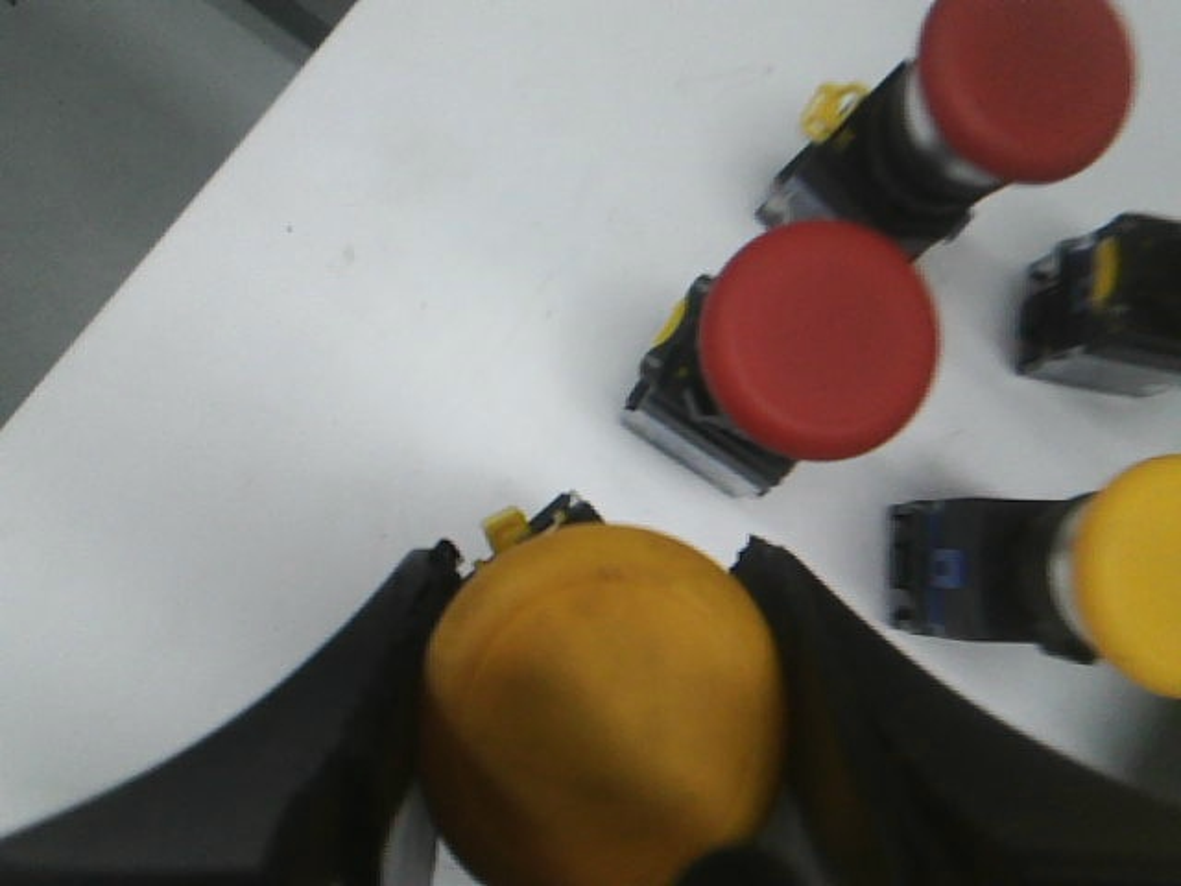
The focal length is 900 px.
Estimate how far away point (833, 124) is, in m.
0.18
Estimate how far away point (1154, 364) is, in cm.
19.8
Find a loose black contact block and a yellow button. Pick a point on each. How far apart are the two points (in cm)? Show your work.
Loose black contact block: at (1098, 305), depth ≈ 19.2 cm
Yellow button: at (600, 709), depth ≈ 9.1 cm
Gap in the image plane ≈ 11.7 cm
Depth gap = 19.2 - 9.1 = 10.1 cm
Total distance = sqrt(gap in the image plane^2 + depth gap^2) = sqrt(11.7^2 + 10.1^2) = 15.5 cm
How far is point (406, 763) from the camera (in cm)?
9.4
